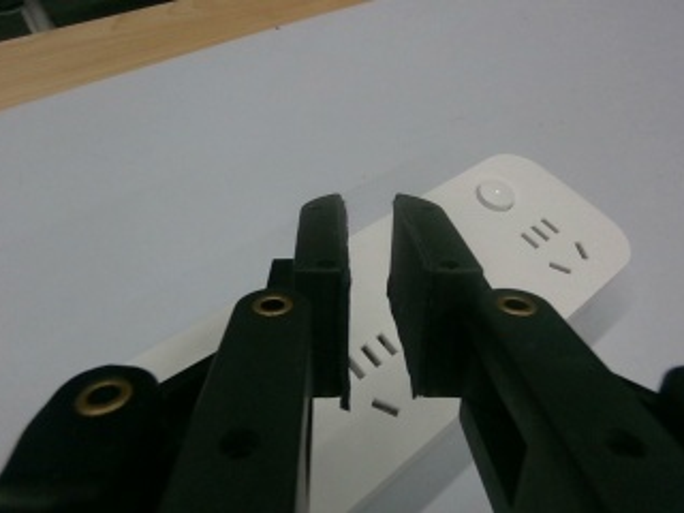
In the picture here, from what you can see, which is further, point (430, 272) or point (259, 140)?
point (259, 140)

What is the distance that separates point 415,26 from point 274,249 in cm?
21.8

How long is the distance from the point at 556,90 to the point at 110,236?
0.272 metres

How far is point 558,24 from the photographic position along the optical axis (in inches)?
13.73

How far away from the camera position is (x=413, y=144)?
25.0 cm

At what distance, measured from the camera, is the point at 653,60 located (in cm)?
32.9

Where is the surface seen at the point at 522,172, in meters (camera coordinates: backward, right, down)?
(-0.196, 0.076, -0.036)

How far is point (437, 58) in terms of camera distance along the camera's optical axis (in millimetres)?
303

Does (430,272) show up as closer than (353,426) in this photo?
Yes

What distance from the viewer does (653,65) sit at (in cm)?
32.6

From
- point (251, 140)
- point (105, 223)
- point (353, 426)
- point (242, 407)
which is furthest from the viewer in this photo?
point (251, 140)

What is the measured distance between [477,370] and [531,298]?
1.6 centimetres

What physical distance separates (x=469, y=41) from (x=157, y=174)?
0.231 metres

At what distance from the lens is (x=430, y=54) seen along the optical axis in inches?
11.99

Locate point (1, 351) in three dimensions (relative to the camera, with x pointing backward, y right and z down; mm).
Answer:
(-160, -120, 33)

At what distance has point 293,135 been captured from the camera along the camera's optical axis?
243 mm

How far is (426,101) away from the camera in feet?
0.897
